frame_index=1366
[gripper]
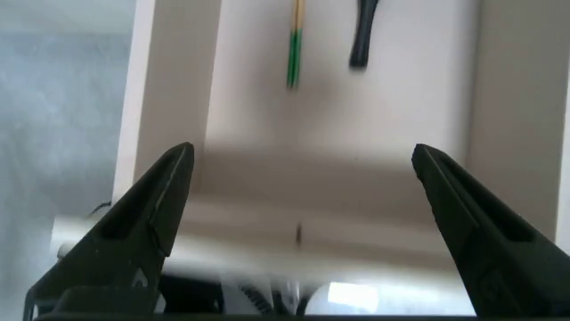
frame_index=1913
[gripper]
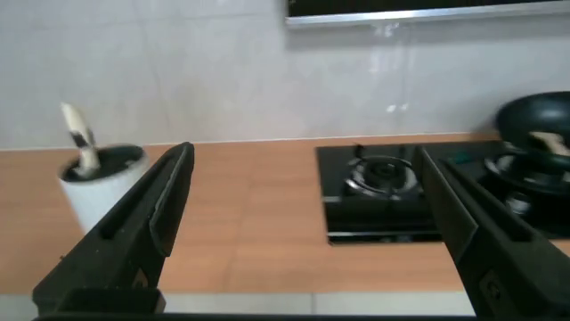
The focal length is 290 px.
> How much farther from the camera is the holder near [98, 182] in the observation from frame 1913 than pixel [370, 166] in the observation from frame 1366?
8.4 cm
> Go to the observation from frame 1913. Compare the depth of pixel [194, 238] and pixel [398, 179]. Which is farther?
pixel [398, 179]
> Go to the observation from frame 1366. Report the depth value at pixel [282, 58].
40.2 cm
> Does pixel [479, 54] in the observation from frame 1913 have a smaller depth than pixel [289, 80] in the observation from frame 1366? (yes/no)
no
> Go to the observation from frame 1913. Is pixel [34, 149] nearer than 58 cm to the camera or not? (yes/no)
no
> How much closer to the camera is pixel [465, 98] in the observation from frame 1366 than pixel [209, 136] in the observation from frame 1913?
65.3 cm
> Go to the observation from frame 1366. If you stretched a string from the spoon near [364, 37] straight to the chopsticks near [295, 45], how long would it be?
9.0 cm
